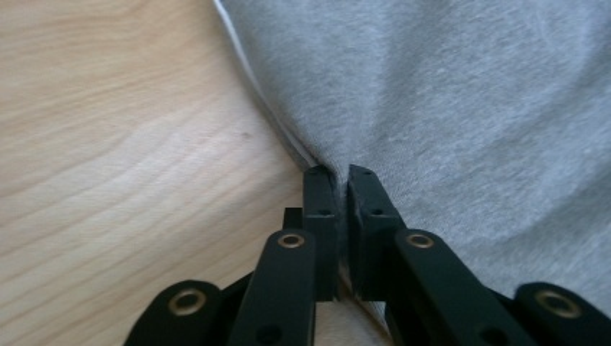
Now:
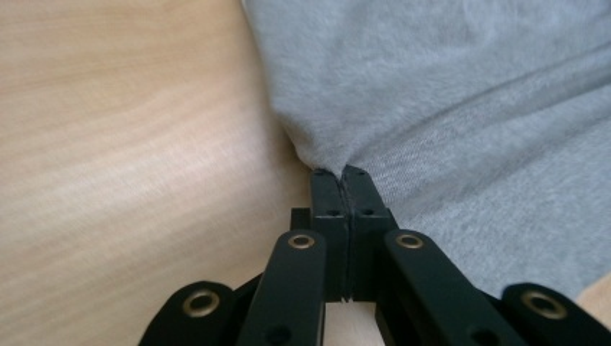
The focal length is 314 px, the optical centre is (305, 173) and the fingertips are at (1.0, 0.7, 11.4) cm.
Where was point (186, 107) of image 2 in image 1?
[177, 142]
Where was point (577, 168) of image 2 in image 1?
out of view
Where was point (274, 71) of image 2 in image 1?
[272, 79]
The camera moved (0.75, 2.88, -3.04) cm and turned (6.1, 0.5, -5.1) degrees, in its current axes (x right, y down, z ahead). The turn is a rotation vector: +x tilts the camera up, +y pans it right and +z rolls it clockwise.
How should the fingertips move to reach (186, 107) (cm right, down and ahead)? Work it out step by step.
In image 1: (177, 142)
Lens distortion: small
Corrected for the turn = (177, 142) rotated by (-6.1, -0.5, 5.1) degrees = (176, 164)
Parallax in y = 164 - 107 = 57 px
Pixels from centre = 164 - 173 = -9 px
Depth = (focal length * move down - pixels from centre * move ahead) / parallax = (314 * 2.88 - (-9) * (-3.04)) / 57 = (904.32 - 27.36) / 57 = 876.96 / 57 = 15.4 cm
Right of the camera = (x - centre x) * depth / focal length = (186 - 305) * 15.4 / 314 = -5.8 cm
Down from the camera = (y - centre y) * depth / focal length = (107 - 173) * 15.4 / 314 = -3.2 cm
From the fingertips = (right, down, depth) - fingertips = (-5.8, -3.2, 15.4) - (1.0, 0.7, 11.4) = (-6.8, -3.9, 4.0) cm
Between the fingers? no
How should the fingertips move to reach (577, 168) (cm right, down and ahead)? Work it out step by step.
In image 1: out of view, so can't triangulate
Depth by eye ~ 17.9 cm
Right of the camera ~ 15.7 cm
Down from the camera ~ -0.3 cm
From the fingertips = (right, down, depth) - fingertips = (15.7, -0.3, 17.9) - (1.0, 0.7, 11.4) = (14.7, -1.0, 6.5) cm
Between the fingers? no
